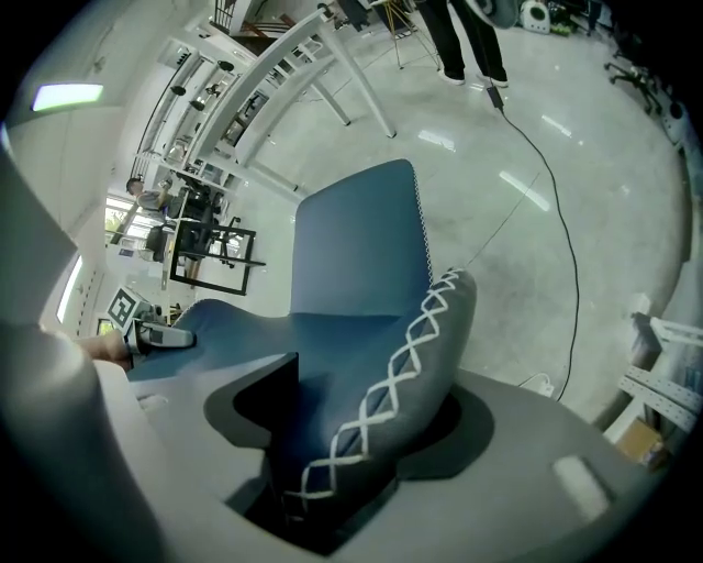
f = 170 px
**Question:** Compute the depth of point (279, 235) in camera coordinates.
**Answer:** 132.1 cm

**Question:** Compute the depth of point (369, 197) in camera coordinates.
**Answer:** 37.4 cm

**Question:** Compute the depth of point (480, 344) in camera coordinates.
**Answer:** 53.1 cm

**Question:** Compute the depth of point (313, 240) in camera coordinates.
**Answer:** 45.2 cm

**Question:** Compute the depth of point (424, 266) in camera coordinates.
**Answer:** 30.0 cm

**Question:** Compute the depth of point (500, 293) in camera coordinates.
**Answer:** 51.1 cm

